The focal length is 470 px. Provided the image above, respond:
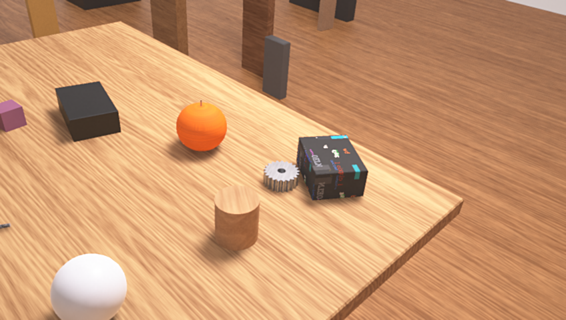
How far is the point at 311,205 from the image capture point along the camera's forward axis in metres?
0.62

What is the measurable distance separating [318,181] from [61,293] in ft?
1.06

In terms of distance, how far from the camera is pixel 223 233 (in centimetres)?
53.7

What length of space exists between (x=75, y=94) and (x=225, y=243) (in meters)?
0.39

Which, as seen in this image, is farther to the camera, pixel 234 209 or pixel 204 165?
pixel 204 165

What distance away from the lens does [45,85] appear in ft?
2.80

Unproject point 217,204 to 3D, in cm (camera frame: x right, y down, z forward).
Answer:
(-7.2, 4.9, 52.8)

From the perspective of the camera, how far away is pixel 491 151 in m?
2.13

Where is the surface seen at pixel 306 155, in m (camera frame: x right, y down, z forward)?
(0.032, -0.006, 0.646)

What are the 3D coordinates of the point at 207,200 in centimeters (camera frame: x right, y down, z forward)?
(-9.8, 5.3, 61.9)

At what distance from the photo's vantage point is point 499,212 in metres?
1.76

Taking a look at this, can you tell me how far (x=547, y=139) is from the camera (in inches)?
88.53

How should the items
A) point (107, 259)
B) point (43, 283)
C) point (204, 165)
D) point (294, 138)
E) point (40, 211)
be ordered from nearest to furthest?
1. point (107, 259)
2. point (43, 283)
3. point (40, 211)
4. point (204, 165)
5. point (294, 138)

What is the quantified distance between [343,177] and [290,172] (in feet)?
0.25

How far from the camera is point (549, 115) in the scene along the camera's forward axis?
8.080 ft

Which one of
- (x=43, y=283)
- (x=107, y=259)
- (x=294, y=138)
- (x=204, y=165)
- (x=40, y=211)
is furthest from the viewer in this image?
(x=294, y=138)

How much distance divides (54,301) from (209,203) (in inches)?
9.20

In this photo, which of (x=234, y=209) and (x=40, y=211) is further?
(x=40, y=211)

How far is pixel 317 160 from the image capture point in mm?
636

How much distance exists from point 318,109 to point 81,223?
6.077 ft

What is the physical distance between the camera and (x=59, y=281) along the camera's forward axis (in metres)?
0.42

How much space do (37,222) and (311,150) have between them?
0.35 meters
